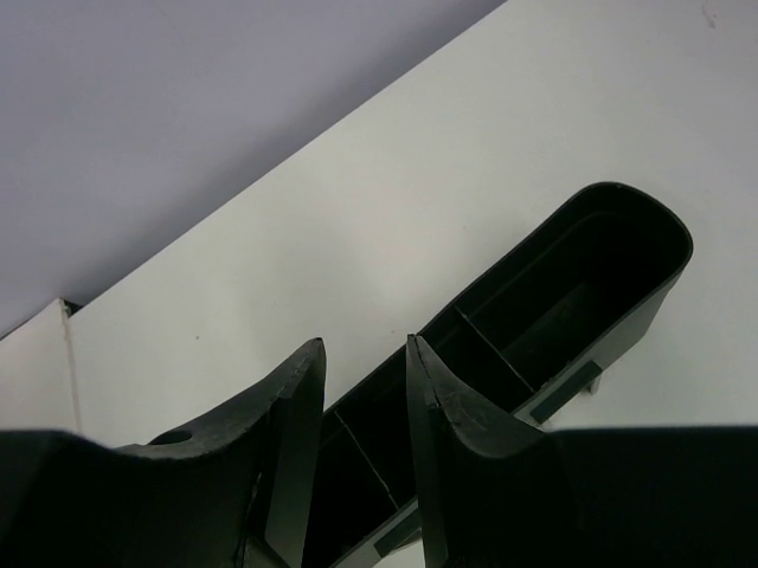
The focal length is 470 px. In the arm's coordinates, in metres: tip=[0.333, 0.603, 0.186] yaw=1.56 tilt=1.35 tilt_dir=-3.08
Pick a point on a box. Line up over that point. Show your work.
Box: at (592, 296)
Going straight down, the gripper lands at: (461, 426)
Error right in the image ≈ 0.083 m
Error up in the image ≈ 0.063 m
Image right, in the arm's axes = (cos(yaw), sin(yaw)) = (cos(1.56), sin(1.56)) = (0.011, 1.000)
Image up, in the arm's axes = (-sin(yaw), cos(yaw)) = (-1.000, 0.011)
Move = error right × image right + error up × image up = 0.083 × (0.011, 1.000) + 0.063 × (-1.000, 0.011) = (-0.062, 0.084) m
Goal = tip + move = (0.333, 0.603) + (-0.062, 0.084) = (0.271, 0.687) m
Length of the move = √((-0.062)² + 0.084²) = 0.104 m
Lined up already (within 0.02 m)? 0.104 ≥ 0.02, so no
